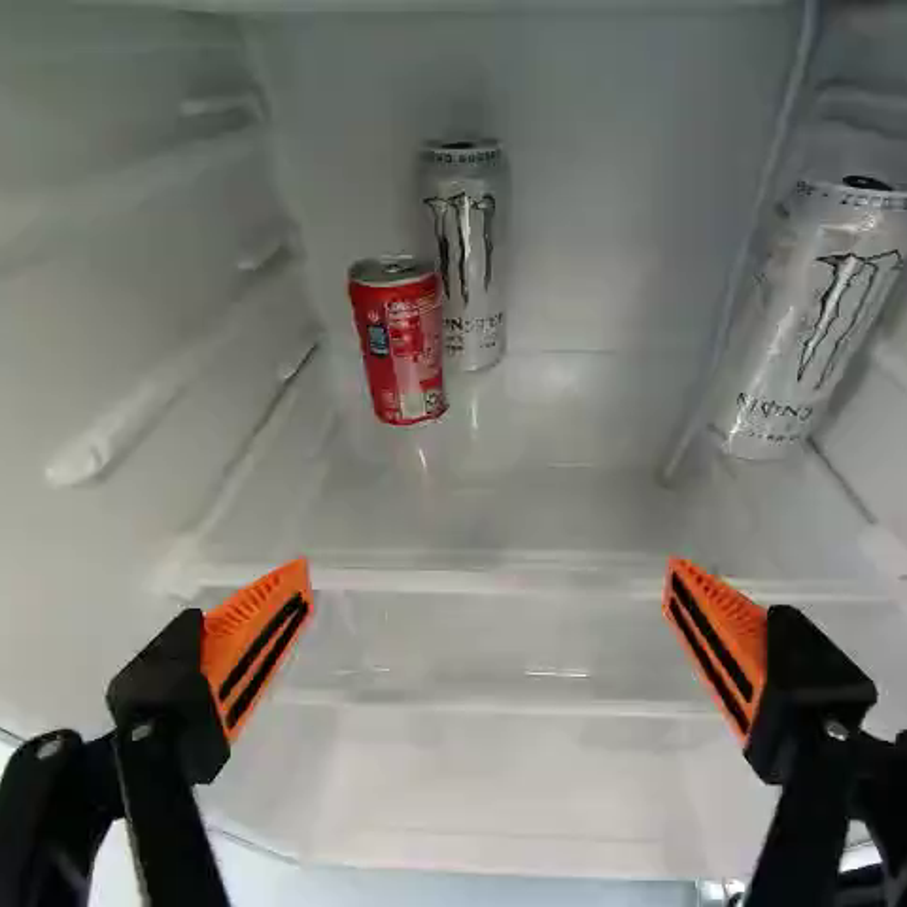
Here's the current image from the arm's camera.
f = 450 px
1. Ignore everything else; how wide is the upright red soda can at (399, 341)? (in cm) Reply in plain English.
The physical width of the upright red soda can at (399, 341) comes out to 5.1 centimetres.
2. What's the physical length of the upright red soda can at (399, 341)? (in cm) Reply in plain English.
Based on the photo, the length of the upright red soda can at (399, 341) is estimated at 10.7 centimetres.
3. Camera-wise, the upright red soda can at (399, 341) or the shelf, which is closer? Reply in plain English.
Between the upright red soda can at (399, 341) and the shelf, the lens is nearest to the upright red soda can.
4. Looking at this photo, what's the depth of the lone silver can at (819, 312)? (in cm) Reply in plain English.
The camera sees the lone silver can at (819, 312) at a depth of 22.1 centimetres.
